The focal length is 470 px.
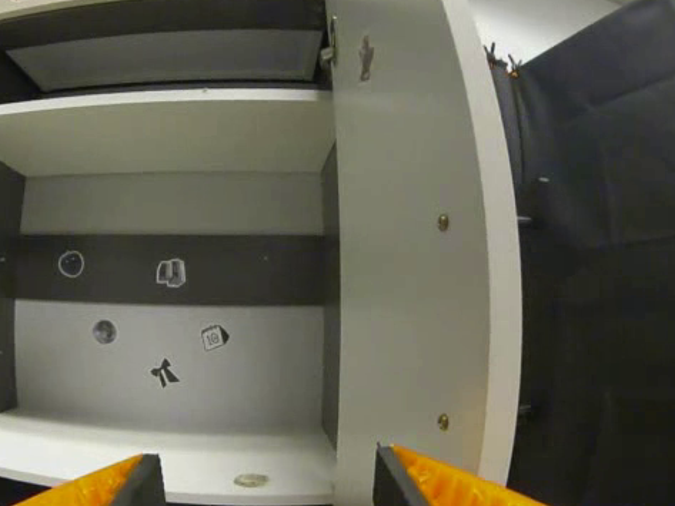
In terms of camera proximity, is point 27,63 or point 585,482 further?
point 585,482

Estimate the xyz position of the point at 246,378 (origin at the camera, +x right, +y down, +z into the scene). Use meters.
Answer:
(-0.134, 0.218, 0.661)

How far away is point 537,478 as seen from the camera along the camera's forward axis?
919 mm

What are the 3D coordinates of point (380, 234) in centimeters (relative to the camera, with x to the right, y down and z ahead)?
(2.8, -1.3, 29.4)

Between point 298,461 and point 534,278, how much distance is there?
31.41 inches

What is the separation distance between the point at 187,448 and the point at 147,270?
313 mm

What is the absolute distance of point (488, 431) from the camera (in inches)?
5.86

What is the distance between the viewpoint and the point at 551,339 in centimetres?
98.6

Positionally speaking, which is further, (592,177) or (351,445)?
(592,177)

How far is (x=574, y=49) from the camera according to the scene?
0.994 m

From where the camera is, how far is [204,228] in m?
0.680

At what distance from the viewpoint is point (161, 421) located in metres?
0.627

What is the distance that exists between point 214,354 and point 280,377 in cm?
10.8

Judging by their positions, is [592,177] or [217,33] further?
[592,177]

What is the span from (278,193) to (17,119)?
16.08 inches

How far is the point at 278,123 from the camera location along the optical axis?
51.1 cm

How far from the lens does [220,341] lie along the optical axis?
0.662m

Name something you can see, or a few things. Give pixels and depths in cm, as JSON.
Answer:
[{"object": "cabinet shelves", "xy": [210, 458], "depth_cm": 48.1}]
